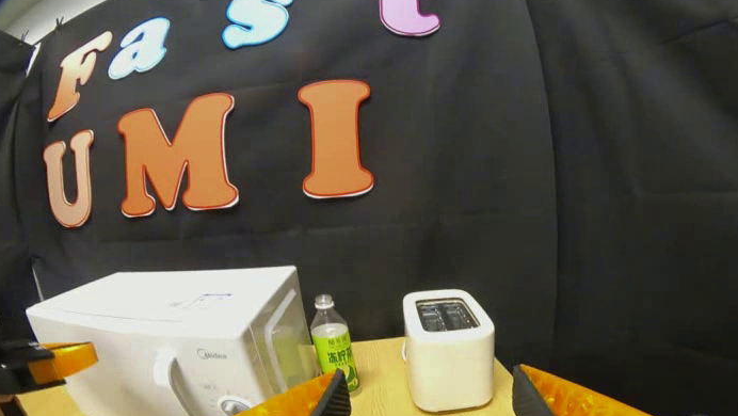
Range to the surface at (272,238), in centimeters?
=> About 77.3 cm.
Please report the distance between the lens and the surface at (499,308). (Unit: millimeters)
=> I'd estimate 794 mm.
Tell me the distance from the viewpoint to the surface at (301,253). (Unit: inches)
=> 30.6 in or so.
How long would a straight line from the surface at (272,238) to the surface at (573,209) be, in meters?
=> ~0.738 m
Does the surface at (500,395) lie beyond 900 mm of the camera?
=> No.
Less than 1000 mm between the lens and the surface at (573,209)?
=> Yes.
